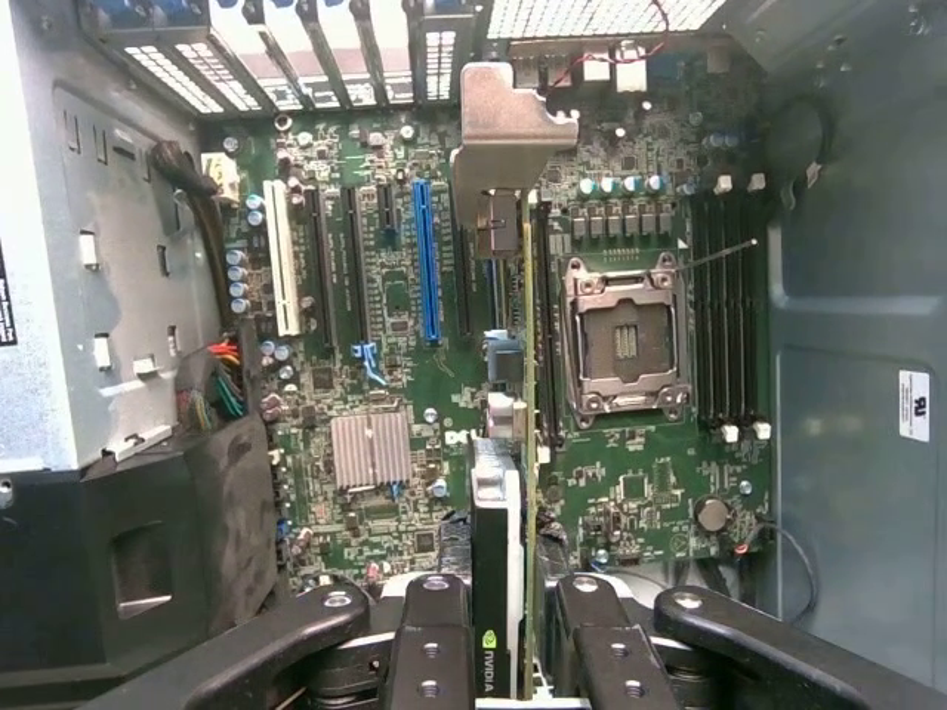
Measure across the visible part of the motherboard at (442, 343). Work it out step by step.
Actual span ≈ 30.4 cm
Edge pixels: (265, 371), (763, 294)
Span in the image = √((763 − 265)² + (371 − 294)²) = 504 px
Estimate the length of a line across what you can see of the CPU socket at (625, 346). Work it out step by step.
Actual span ≈ 8.4 cm
Edge pixels: (622, 271), (629, 410)
Span in the image = √((629 − 622)² + (410 − 271)²) = 139 px
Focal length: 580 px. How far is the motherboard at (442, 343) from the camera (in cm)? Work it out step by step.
Depth = focal length × actual span / span in the image = 580 × 30.4 / 504 = 35.0 cm
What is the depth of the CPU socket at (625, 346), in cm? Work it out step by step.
Depth = focal length × actual span / span in the image = 580 × 8.4 / 139 = 35.1 cm
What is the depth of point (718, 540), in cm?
37.2
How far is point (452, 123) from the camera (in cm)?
33.6
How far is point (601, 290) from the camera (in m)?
0.347
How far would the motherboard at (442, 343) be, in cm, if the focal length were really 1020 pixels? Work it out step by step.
Depth = focal length × actual span / span in the image = 1020 × 30.4 / 504 = 61.5 cm
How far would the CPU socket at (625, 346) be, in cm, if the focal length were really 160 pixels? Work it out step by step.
Depth = focal length × actual span / span in the image = 160 × 8.4 / 139 = 9.7 cm
